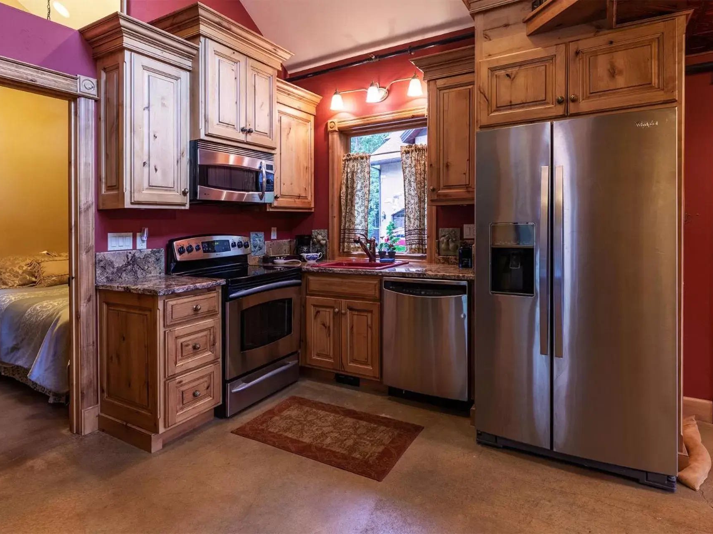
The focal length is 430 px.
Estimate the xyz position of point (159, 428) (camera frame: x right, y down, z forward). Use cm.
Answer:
(-107, 88, 231)

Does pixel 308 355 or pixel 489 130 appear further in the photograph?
pixel 308 355

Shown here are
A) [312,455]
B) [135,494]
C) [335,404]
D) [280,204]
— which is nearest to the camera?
[135,494]

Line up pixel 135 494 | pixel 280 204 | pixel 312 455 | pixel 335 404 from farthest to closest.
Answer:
pixel 280 204, pixel 335 404, pixel 312 455, pixel 135 494

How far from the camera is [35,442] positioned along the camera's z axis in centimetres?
245

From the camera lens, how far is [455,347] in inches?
107

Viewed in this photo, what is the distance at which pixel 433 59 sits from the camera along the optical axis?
2982 mm

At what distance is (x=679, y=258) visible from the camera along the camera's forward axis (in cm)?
194

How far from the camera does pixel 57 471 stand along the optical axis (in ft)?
7.03

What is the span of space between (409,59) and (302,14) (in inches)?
45.8

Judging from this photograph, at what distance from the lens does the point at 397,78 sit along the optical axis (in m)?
3.69

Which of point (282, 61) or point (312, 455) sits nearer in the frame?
point (312, 455)

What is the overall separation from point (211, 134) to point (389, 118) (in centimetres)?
155

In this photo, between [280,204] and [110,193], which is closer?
[110,193]

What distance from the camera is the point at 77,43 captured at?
2.48 metres

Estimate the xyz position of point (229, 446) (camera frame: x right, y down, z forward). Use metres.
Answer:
(-0.71, 1.01, 2.39)

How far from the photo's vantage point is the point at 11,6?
221 centimetres

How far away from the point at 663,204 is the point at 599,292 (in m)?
0.47

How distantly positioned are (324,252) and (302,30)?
6.73ft

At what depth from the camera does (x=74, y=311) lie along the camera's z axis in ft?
8.25

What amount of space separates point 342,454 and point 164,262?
1810mm

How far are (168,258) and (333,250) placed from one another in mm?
1524

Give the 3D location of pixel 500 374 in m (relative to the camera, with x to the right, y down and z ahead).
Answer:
(0.77, 0.57, 2.28)
